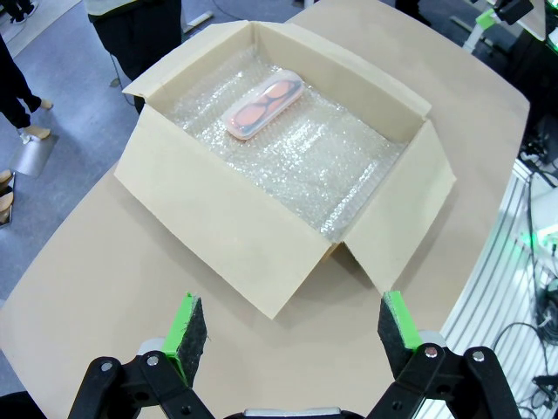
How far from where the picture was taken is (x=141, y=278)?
43.9cm

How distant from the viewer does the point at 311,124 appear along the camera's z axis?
0.530m

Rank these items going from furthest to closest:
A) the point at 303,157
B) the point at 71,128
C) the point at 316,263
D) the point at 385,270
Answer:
the point at 71,128 → the point at 303,157 → the point at 385,270 → the point at 316,263

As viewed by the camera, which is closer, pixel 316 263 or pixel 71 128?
pixel 316 263

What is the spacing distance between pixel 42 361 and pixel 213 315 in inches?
12.64

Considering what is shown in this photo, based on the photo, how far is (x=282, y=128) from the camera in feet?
1.724

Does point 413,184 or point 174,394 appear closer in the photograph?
point 174,394

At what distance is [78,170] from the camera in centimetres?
146.6

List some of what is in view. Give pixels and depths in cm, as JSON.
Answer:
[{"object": "pink case", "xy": [264, 104], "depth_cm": 51.8}, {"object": "box", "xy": [219, 218], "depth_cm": 40.6}]

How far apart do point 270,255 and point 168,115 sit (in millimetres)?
307

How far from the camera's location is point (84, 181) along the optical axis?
1.445 meters

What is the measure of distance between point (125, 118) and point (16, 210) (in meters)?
0.857

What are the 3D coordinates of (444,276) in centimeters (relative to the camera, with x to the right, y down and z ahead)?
(26.4, 9.9, 45.2)

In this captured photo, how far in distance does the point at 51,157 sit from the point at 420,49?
1.874 m

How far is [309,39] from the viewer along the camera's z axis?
20.34 inches

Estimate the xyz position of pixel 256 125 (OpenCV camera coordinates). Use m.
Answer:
(-0.036, -0.146, 0.505)

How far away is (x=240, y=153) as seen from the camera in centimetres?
50.6

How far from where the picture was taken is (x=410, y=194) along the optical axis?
1.349ft
